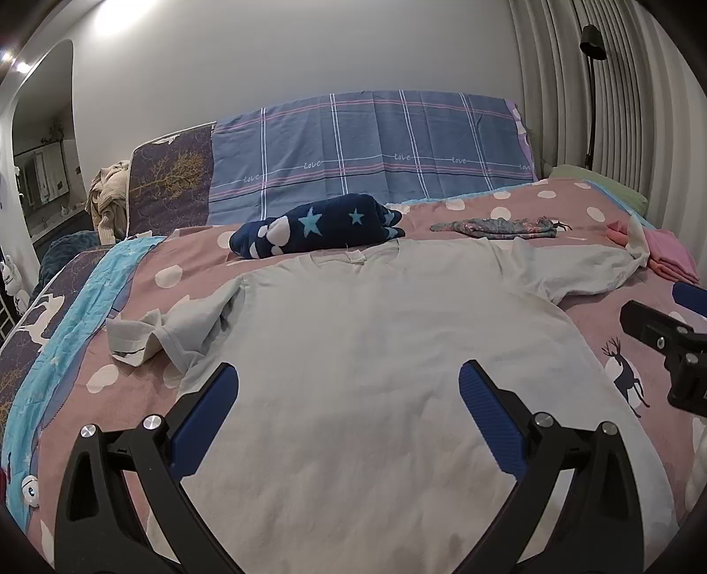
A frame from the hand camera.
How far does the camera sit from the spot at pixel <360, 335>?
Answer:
28.4 centimetres.
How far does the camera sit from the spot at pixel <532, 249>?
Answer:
38.0 centimetres.
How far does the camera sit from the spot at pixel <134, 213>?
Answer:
91.2 centimetres.
